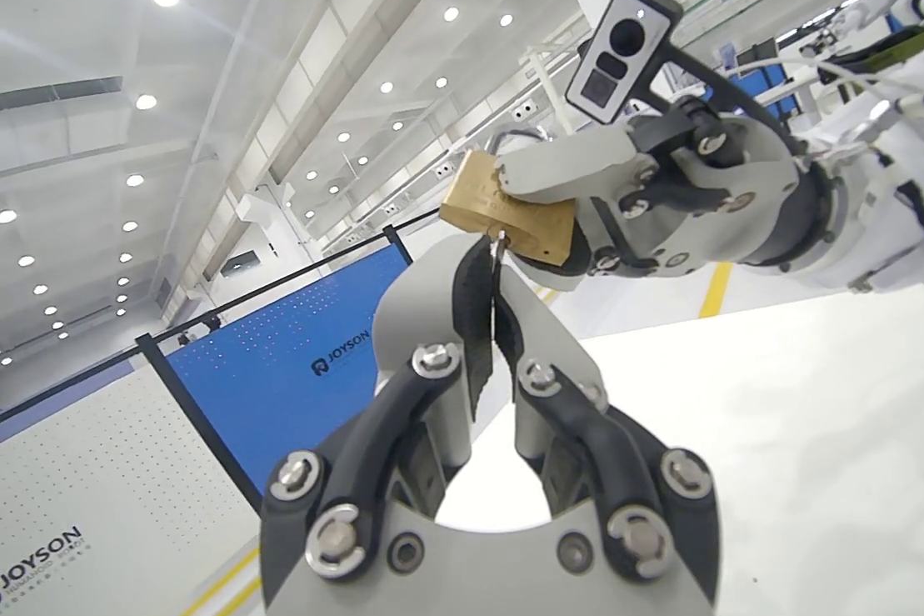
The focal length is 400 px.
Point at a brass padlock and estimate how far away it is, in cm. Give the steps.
Pixel: (538, 232)
Opposite edges: (453, 180), (570, 238)
Size in the image = √((570 − 453)² + (238 − 180)²) = 131 px
Real size ≈ 4.6 cm
Depth = focal length × real size ÷ size in the image = 400 × 4.6 ÷ 131 = 14.0 cm
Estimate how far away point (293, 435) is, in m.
2.01
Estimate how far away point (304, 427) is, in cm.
205.3
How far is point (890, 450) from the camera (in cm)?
30.8
